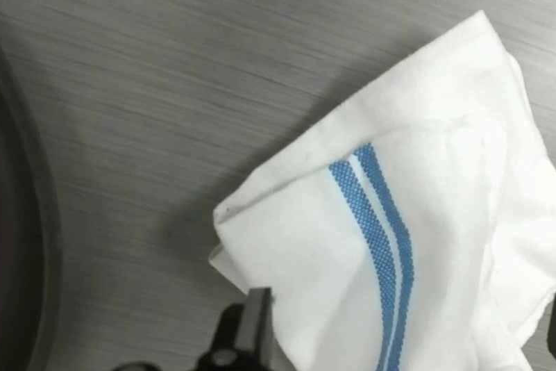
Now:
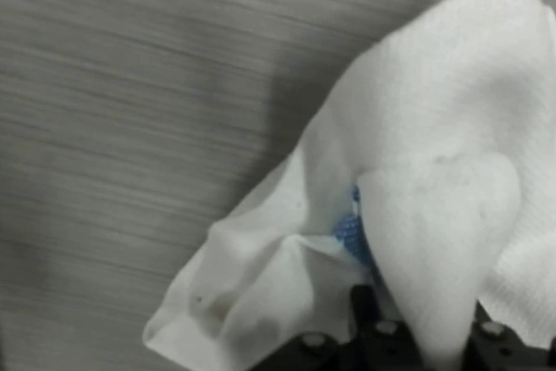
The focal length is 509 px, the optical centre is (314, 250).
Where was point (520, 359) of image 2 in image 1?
on the gripper
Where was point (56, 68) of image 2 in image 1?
[203, 90]
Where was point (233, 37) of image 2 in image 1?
[317, 78]
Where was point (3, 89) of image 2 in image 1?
[164, 101]
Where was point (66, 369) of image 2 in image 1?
[160, 312]
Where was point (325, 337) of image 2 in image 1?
on the gripper
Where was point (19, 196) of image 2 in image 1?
[157, 174]
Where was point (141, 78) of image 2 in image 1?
[256, 99]
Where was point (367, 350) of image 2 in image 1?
on the gripper
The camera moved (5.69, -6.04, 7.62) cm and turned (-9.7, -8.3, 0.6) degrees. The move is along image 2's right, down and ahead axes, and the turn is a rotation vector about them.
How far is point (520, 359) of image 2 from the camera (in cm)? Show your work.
In image 1: it moves with the camera, so can't triangulate
Estimated depth ≈ 11.7 cm
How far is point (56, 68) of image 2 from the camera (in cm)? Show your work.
In image 1: (203, 90)
Lens distortion: small
Corrected for the turn = (203, 90) rotated by (9.7, 8.3, -0.6) degrees = (271, -5)
Disparity in x = 271 - 56 = 215 px
Pixels from centre = 271 - 314 = -43 px
Depth = (focal length * move right - pixels from centre * move ahead) / disparity = (509 * 5.69 - (-43) * 7.62) / 215 = (2896.21 - (-327.66)) / 215 = 3223.87 / 215 = 15.0 cm
